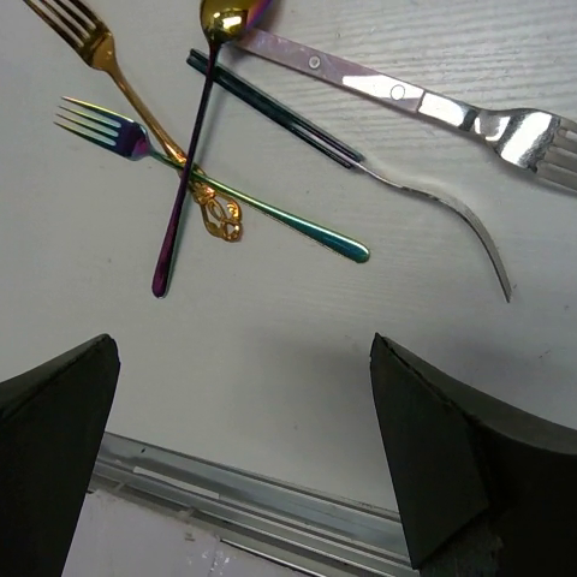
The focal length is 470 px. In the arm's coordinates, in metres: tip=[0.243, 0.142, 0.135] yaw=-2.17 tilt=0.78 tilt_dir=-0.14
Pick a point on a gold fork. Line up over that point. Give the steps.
Gold fork: pixel (77, 24)
Spot straight below the gripper: (343, 285)
Error right in the image ≈ -0.175 m
Error up in the image ≈ 0.153 m
Image right, in the arm's axes = (cos(yaw), sin(yaw)) = (cos(-2.17), sin(-2.17)) = (-0.564, -0.826)
Image up, in the arm's axes = (-sin(yaw), cos(yaw)) = (0.826, -0.564)
Move = error right × image right + error up × image up = -0.175 × (-0.564, -0.826) + 0.153 × (0.826, -0.564) = (0.225, 0.058) m
Target = tip + move = (0.243, 0.142) + (0.225, 0.058) = (0.468, 0.200) m
Length of the move = √(0.225² + 0.058²) = 0.232 m
Lined up to begin with (within 0.02 m)? 0.232 ≥ 0.02, so no
